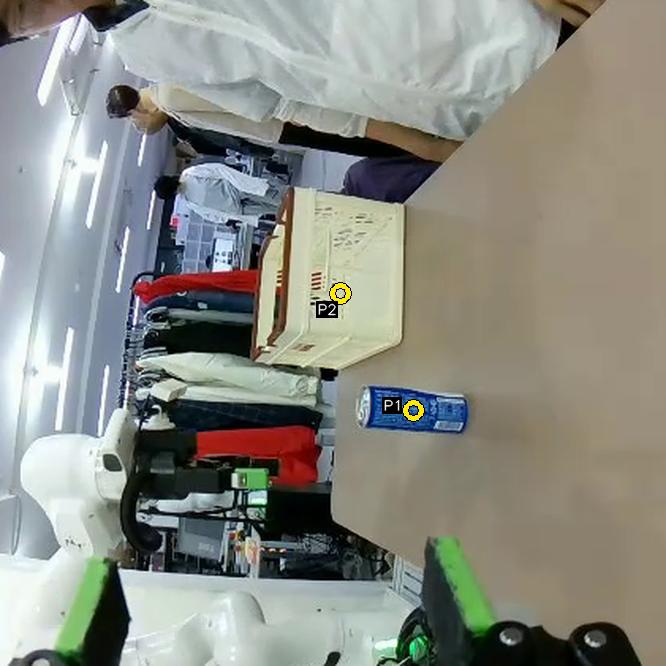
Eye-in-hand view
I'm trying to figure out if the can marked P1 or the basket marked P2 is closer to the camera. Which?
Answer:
The can.
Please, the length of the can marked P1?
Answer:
13.9 centimetres.
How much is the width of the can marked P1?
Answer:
5.0 centimetres.
